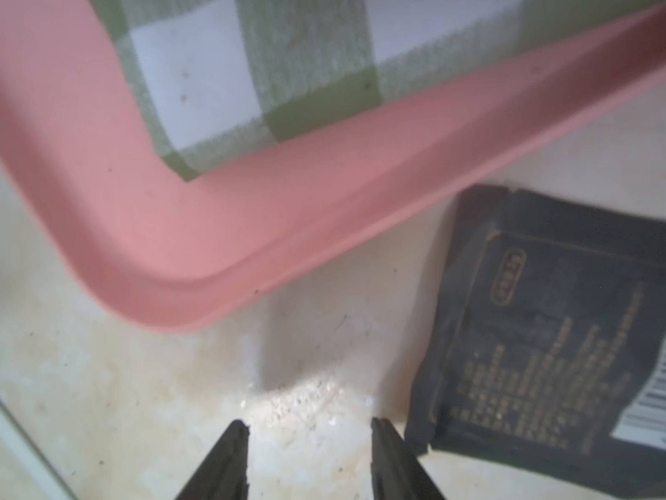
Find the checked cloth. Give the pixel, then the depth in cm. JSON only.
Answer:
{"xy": [264, 64], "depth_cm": 5.8}

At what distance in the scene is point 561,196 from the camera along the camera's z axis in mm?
77

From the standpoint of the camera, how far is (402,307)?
8.5cm

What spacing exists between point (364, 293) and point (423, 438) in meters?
0.05

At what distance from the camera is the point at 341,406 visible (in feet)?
0.30

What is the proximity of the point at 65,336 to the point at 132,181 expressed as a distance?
0.07 m

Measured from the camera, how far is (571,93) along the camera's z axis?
0.07 metres

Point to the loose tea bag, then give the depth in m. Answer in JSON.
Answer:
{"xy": [557, 346], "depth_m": 0.080}

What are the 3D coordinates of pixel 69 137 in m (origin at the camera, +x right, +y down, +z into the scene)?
(-0.079, -0.031, 0.080)

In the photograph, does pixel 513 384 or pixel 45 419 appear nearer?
pixel 513 384

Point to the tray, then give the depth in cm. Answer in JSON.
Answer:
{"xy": [221, 224], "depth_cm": 8.2}

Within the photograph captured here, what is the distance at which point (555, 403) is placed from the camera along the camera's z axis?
0.08 m

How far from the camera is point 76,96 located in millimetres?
77

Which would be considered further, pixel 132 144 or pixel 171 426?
pixel 171 426

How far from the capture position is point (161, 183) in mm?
81

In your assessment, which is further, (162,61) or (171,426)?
(171,426)

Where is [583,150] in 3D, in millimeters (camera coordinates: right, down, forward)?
(60, -22, 74)

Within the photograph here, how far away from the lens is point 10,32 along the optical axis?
7.4cm

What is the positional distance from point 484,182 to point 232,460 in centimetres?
9.4

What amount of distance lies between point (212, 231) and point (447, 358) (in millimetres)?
79
